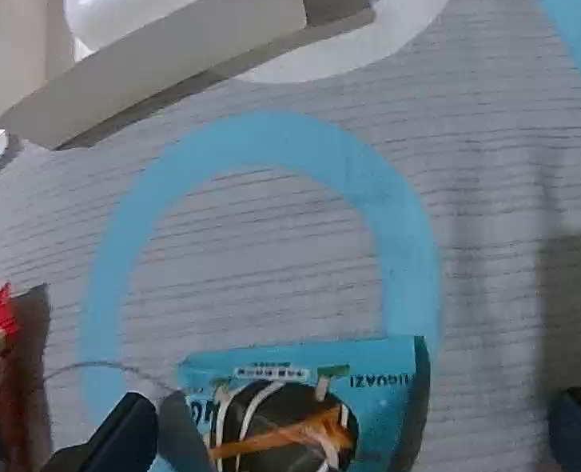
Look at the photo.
Out of the blue snack packet at pixel 296,452 and the surface at 42,173, the one further from the camera is the surface at 42,173.
The camera sees the surface at 402,354 at a depth of 10.1 cm.
Given the surface at 493,178 and the surface at 73,210, the farther one from the lens is the surface at 73,210.
Straight-line distance, the surface at 493,178 to the blue snack packet at pixel 296,452: 7.7 cm.
The camera sees the surface at 448,123 at a depth of 11.7 cm.
The distance between the lens and the surface at 61,138 is 14.4 cm.
Seen from the camera, the surface at 335,53 lies at a depth of 13.0 cm.
